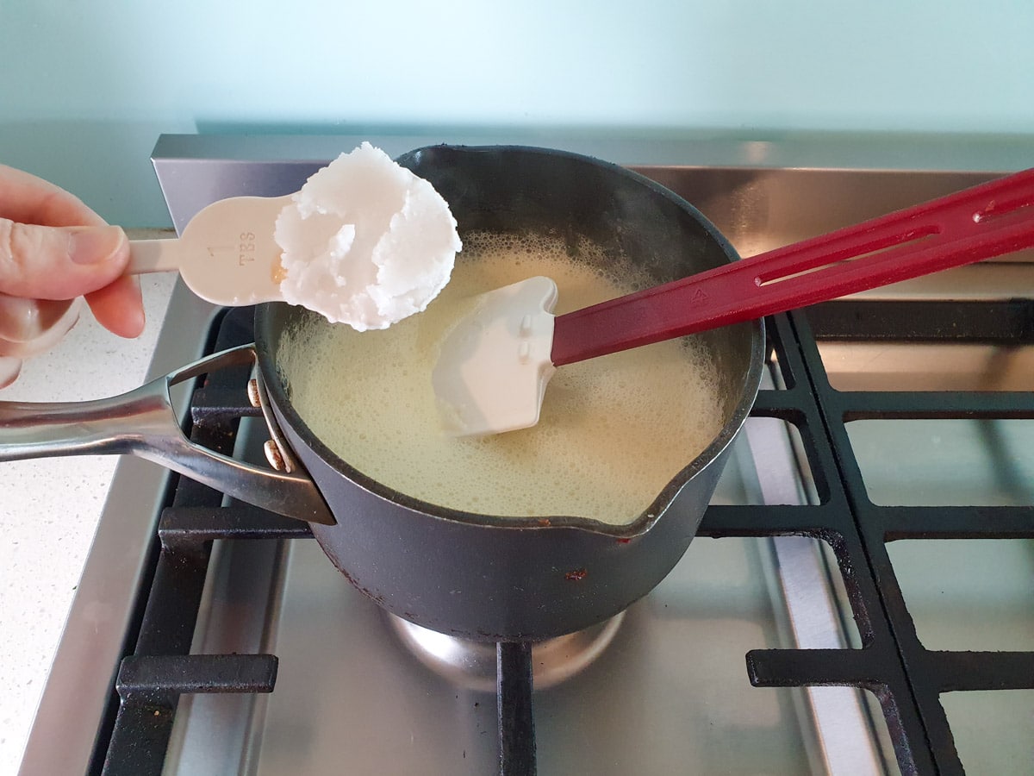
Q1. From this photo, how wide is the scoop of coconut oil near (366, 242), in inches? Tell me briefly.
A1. Roughly 2.0 inches.

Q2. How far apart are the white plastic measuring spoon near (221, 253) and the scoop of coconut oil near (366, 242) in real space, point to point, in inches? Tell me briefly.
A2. Roughly 1.6 inches.

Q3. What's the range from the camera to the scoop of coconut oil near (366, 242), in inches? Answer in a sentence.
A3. It's roughly 12.6 inches from the lens.

